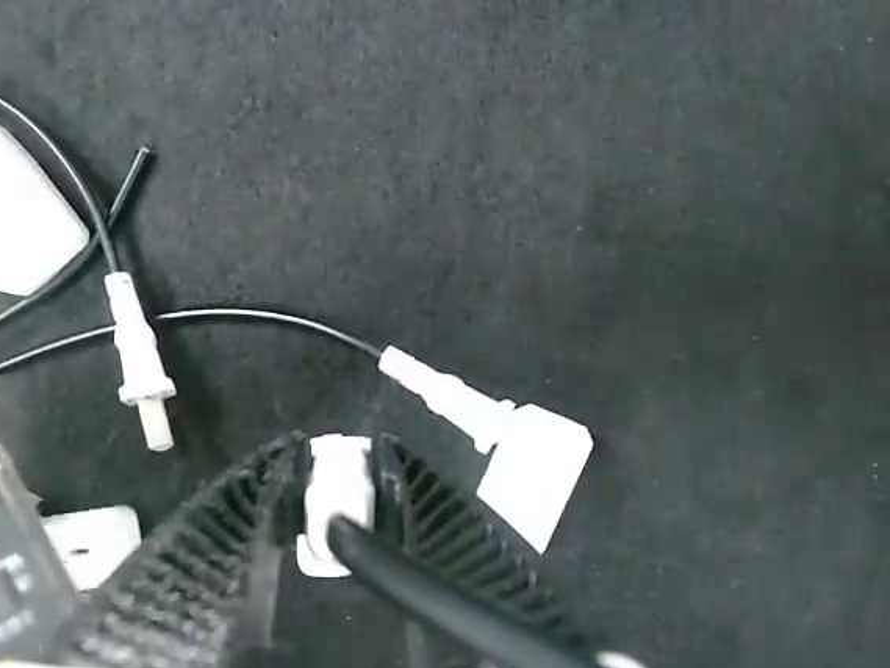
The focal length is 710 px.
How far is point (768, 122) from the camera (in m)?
0.18
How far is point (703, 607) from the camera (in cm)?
19.3
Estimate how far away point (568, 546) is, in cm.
19.8
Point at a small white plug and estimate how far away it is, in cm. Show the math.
Position in the image: (338, 496)
Edge pixels: (304, 502), (374, 512)
Apparent span = √((374 - 304)² + (512 - 502)²) = 71 px
Actual span ≈ 1.2 cm
Distance = focal length · actual span / apparent span = 710 · 1.2 / 71 = 12.0 cm
